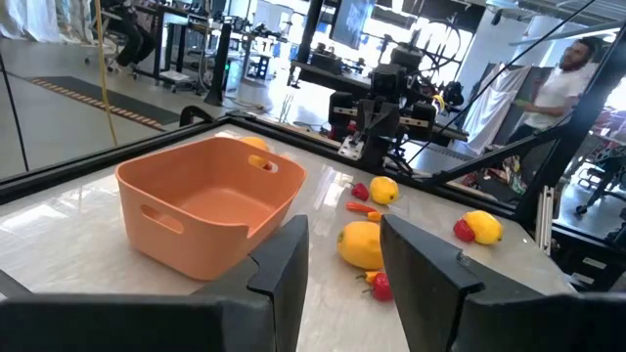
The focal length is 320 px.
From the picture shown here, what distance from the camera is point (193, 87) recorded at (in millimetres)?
4601

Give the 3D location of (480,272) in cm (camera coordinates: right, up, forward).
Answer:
(3.5, -2.0, 6.6)

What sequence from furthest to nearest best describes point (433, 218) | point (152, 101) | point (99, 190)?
point (152, 101) → point (433, 218) → point (99, 190)

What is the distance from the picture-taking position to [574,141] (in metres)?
0.65

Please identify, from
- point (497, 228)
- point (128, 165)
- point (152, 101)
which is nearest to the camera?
point (128, 165)

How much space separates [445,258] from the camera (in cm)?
7.2

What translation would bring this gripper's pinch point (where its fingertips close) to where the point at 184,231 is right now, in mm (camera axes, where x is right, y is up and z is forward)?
(-123, -26, 162)

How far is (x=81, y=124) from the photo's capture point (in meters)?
2.54

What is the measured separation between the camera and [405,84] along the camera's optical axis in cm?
57.1

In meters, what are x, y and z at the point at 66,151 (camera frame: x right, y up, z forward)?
(-1.675, 0.186, 2.104)

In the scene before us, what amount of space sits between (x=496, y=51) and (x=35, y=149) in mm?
4783

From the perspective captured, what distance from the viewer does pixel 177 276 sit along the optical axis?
0.996ft

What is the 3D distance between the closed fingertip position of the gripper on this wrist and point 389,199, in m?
0.49

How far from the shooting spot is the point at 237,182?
18.31 inches

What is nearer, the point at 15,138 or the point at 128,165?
the point at 128,165

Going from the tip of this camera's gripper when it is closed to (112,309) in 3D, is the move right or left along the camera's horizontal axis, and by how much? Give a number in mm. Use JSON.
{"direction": "left", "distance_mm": 32}

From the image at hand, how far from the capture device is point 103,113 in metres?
2.84

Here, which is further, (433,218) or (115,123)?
(115,123)

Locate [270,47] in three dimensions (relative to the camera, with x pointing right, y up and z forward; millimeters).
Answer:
(-607, 1766, 4246)

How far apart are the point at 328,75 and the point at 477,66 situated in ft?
11.70

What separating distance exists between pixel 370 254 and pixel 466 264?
312mm

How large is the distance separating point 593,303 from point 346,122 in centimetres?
57.4

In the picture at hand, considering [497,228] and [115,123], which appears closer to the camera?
[497,228]

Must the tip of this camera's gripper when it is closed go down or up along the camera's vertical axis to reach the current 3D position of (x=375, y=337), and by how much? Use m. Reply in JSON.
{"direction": "down", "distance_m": 0.134}

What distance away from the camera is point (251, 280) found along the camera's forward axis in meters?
0.06

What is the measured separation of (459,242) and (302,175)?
0.31 metres

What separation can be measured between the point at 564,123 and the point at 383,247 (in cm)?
74.9
